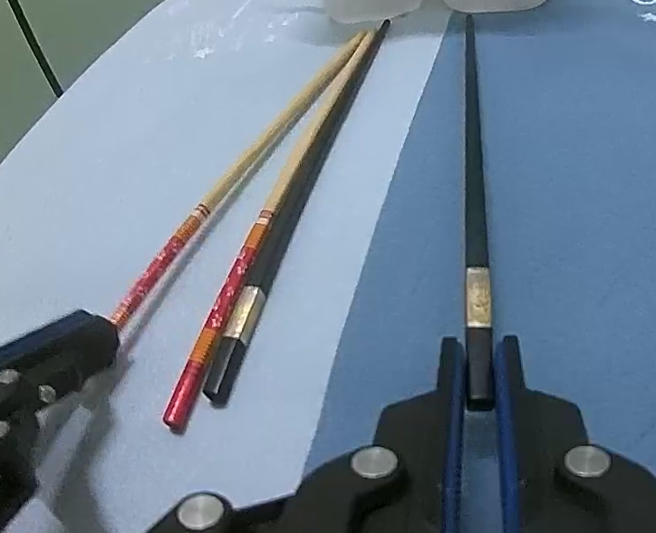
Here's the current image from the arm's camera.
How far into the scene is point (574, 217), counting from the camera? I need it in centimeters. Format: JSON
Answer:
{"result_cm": 16.5}
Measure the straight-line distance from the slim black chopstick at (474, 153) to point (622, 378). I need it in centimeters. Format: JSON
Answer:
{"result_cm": 10.1}
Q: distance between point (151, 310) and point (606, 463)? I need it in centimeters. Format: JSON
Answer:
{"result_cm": 17.1}
